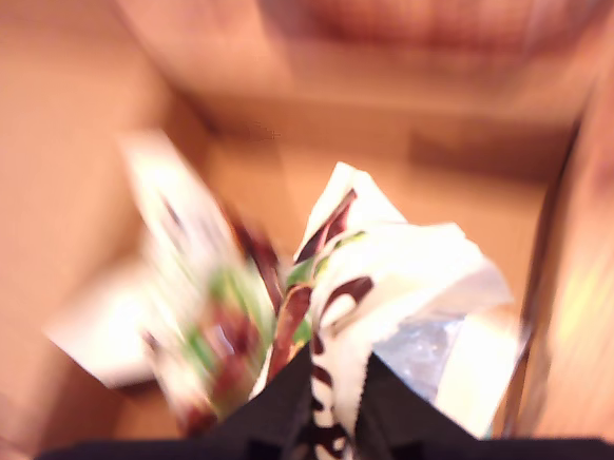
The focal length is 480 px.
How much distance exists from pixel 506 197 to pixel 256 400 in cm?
22.7

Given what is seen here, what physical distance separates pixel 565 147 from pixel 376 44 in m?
0.124

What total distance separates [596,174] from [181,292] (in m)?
0.234

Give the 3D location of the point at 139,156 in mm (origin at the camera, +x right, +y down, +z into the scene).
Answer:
(-98, -43, 285)

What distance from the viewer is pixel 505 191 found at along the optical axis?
0.276 m

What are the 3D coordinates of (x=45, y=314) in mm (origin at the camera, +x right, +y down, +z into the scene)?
(-141, 46, 261)

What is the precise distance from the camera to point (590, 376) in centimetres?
22.7

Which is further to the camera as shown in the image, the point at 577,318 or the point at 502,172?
the point at 502,172

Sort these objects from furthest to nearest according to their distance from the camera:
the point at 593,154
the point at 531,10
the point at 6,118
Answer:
the point at 6,118 → the point at 593,154 → the point at 531,10

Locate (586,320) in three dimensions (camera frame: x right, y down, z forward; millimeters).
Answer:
(140, 45, 237)

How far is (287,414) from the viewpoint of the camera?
8.7 centimetres

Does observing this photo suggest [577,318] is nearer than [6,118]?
Yes

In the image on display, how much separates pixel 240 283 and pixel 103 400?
3.89 inches

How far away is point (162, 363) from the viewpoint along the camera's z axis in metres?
0.237

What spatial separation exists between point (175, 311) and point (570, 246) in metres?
0.210

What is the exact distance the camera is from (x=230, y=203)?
0.332 m

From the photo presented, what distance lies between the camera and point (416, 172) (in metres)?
0.300

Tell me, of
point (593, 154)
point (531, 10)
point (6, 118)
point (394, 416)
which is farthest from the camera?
point (6, 118)

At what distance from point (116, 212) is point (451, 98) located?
8.02 inches

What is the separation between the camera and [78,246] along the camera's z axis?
0.272 metres

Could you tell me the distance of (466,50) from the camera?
245 millimetres

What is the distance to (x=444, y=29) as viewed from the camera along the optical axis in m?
0.236

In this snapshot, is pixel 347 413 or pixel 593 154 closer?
pixel 347 413
